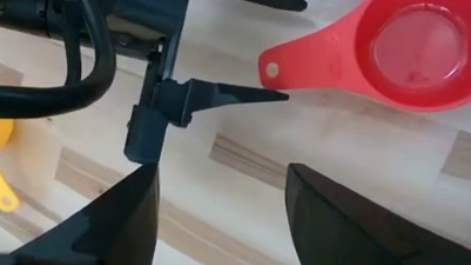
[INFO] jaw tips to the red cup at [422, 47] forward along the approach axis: 147 millimetres
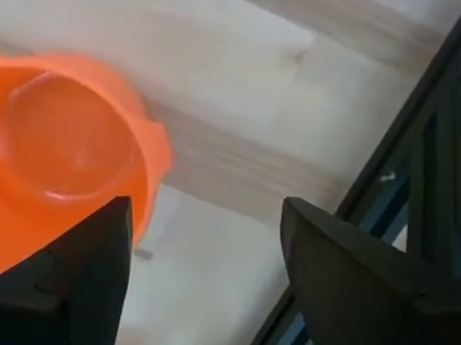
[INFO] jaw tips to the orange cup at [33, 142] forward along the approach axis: 70 millimetres
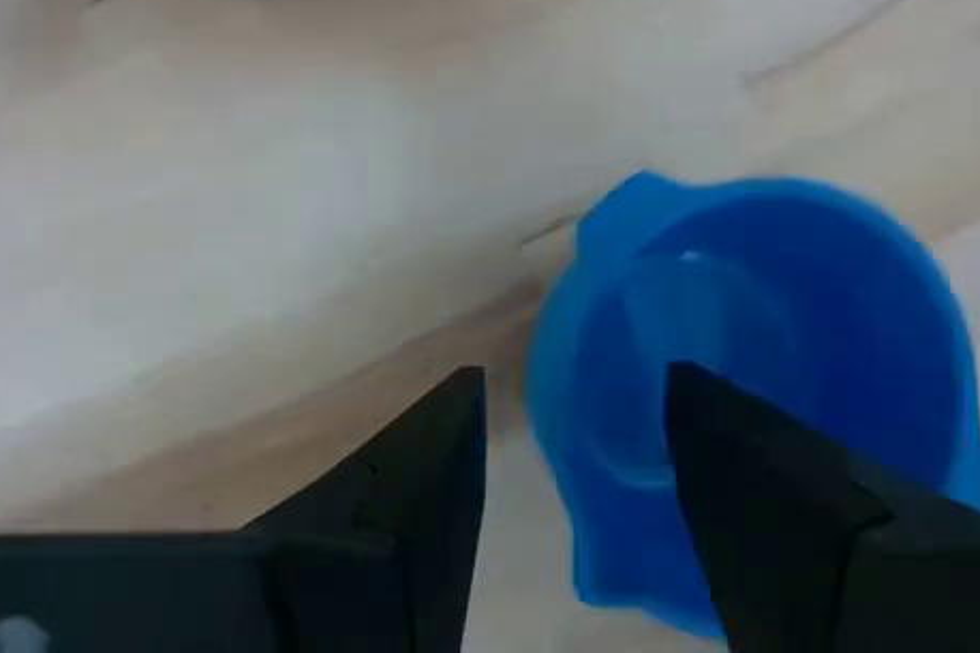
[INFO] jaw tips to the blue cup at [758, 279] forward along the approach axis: 37 millimetres
